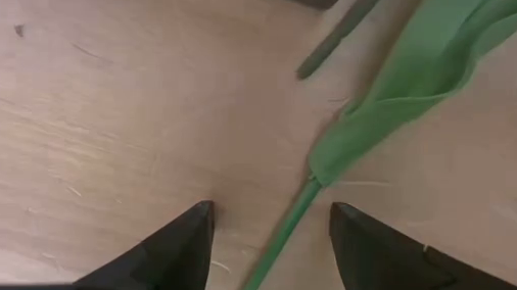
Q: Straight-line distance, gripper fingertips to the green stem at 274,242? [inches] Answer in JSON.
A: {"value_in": 0.4}
